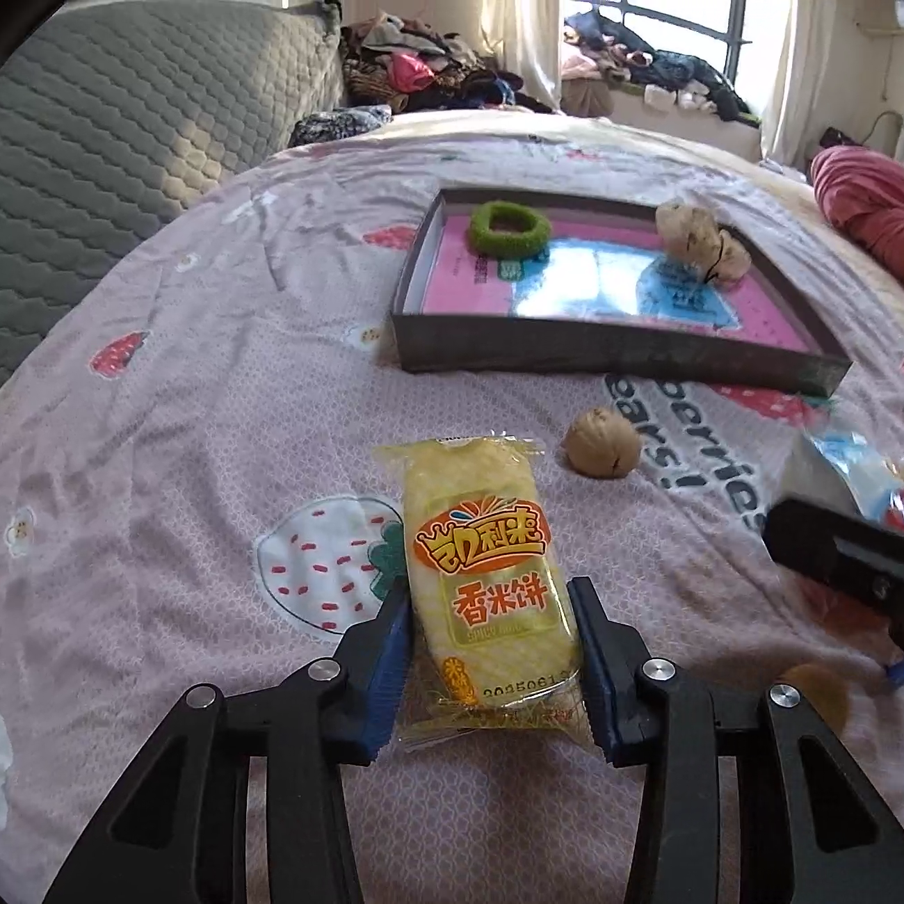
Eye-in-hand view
Would a robot be mistaken if it reported that the yellow rice-cracker packet at 485,570 appears left of the beige scrunchie at 700,233 in the camera image? Format: JSON
=> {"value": "no"}
If the photo is flipped horizontally, on which side of the yellow rice-cracker packet at 485,570 would the beige scrunchie at 700,233 appear: left or right? Format: JSON
=> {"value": "left"}
For an observer way out past the walnut at 601,441 and the yellow rice-cracker packet at 485,570, facing the camera, which would be the foreground object, the walnut at 601,441 or the yellow rice-cracker packet at 485,570? Format: JSON
=> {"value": "the walnut"}
If this photo were rotated 180 degrees, which would then sit nearer the bottom edge, the yellow rice-cracker packet at 485,570 or the beige scrunchie at 700,233? Format: JSON
=> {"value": "the beige scrunchie"}
After exchanging the positions of the beige scrunchie at 700,233 and the walnut at 601,441, would the camera see the walnut at 601,441 as the nearer of the two? Format: JSON
=> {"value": "no"}
